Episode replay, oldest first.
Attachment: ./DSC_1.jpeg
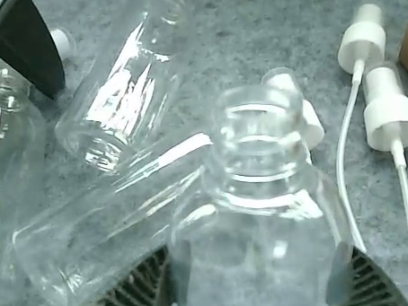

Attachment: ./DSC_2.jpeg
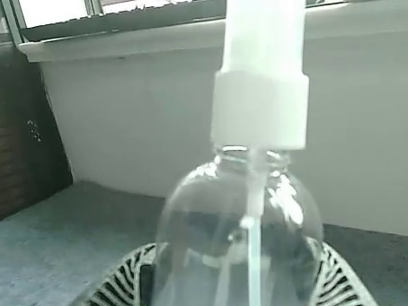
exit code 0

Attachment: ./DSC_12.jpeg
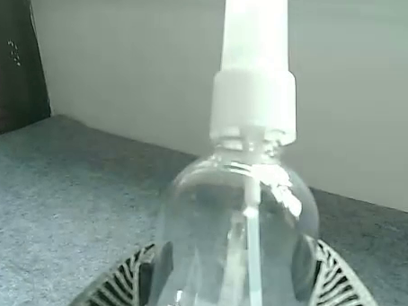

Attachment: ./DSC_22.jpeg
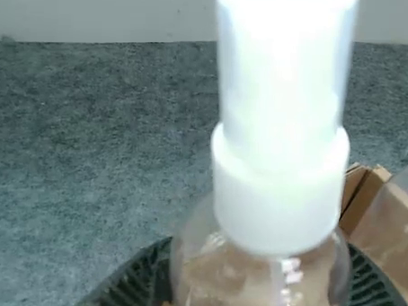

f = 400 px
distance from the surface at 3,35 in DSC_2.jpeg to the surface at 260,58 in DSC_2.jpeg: 705 mm
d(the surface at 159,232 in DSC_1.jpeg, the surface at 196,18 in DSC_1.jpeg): 144 mm
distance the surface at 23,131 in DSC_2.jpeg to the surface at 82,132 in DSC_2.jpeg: 96 mm
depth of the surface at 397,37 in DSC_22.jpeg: 315 mm
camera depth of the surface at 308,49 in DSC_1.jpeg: 235 mm
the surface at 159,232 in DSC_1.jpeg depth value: 183 mm
